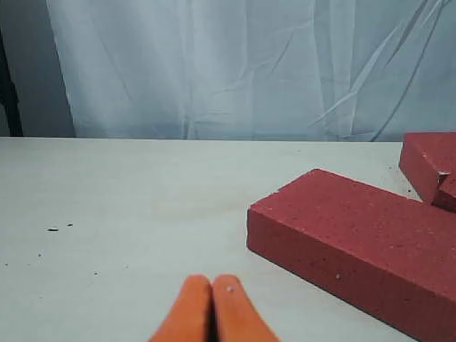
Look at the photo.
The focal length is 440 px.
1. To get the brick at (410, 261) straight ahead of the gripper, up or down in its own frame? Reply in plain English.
You'd move down.
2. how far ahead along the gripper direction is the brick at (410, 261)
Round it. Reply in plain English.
Still 21 cm.
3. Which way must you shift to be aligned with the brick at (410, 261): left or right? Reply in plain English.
Right!
